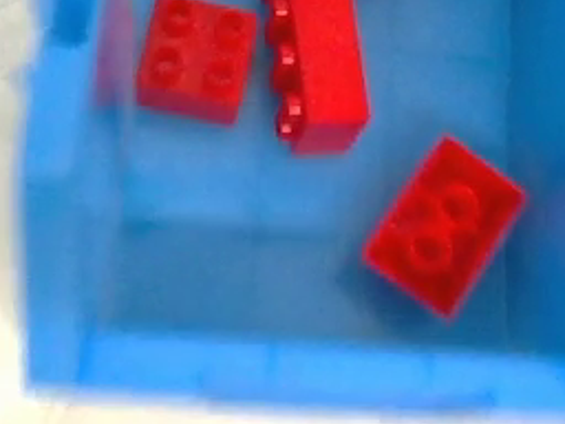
For this image, is the surface at (x=488, y=102) less than 400 millimetres away from the camera? yep
How far away does the surface at (x=49, y=213) sit from the point where this was shot? (in millimeters) Roughly is fine. Number only. 166
From the camera's viewpoint, is the bright blue plastic bin tray located at (x=314, y=365) closer in than the surface at (x=473, y=58)? yep
Estimate the camera's range to the surface at (x=1, y=378). (in millimeters) Roughly is fine. Number only. 255
